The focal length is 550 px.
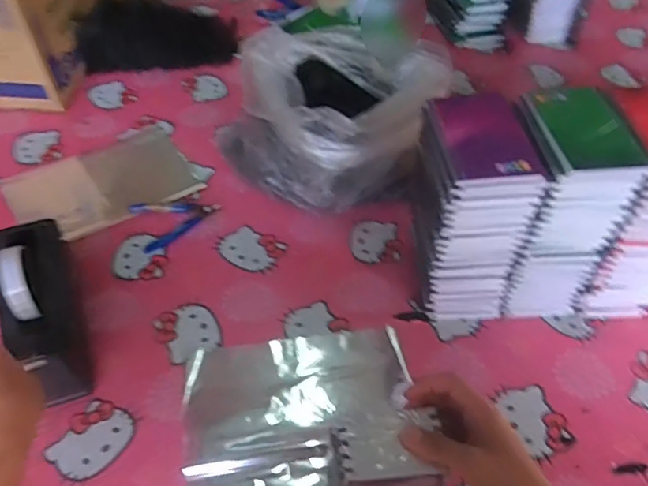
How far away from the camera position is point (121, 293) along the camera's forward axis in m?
0.706

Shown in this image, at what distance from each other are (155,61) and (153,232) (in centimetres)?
41.8

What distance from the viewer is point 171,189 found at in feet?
2.780

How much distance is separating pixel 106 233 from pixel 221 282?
0.623 ft

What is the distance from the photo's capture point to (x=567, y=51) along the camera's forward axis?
112.1 cm

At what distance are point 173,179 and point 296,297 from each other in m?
0.300

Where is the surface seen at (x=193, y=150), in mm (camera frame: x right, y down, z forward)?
(-213, -151, 900)

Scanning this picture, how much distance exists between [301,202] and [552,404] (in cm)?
39.9

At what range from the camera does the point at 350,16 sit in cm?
110.2

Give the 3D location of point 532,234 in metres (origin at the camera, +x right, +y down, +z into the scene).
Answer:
(0.219, -0.009, 0.579)

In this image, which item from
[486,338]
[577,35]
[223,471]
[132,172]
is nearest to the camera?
[223,471]

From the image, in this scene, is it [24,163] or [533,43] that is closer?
[24,163]

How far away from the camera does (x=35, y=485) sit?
0.549m

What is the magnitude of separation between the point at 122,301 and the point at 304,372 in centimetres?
25.1

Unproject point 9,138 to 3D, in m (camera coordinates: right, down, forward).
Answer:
(-0.514, -0.171, 0.902)

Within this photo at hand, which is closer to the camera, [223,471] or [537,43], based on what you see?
[223,471]

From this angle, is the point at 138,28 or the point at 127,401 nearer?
the point at 127,401

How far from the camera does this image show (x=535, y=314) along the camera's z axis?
2.311 ft

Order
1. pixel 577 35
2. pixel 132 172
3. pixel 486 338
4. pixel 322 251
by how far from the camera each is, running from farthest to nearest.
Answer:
1. pixel 577 35
2. pixel 132 172
3. pixel 322 251
4. pixel 486 338

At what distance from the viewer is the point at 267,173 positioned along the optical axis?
75.6cm

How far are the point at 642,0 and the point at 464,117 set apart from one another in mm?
979

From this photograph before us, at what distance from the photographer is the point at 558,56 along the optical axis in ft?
3.615

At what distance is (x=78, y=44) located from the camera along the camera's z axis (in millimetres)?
1008
